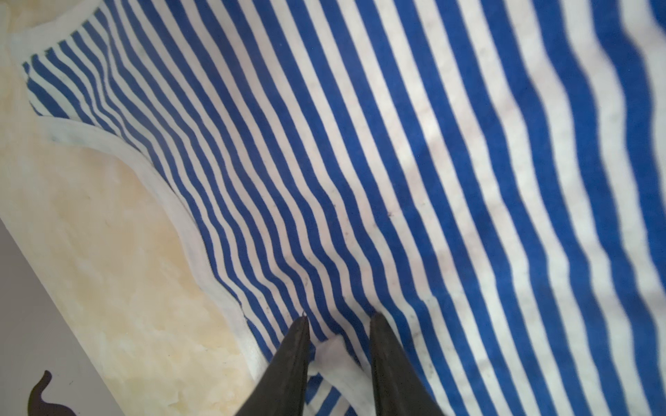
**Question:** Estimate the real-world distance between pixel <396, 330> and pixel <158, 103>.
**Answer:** 137 mm

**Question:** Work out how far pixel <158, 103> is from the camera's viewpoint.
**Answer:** 104 mm

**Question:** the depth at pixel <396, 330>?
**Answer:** 93 mm

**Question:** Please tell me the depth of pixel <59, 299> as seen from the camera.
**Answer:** 185 mm

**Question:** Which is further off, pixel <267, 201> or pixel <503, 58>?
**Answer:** Pixel <267, 201>

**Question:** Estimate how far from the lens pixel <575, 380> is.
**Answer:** 78 mm

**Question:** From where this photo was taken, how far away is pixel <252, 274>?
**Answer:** 112 mm

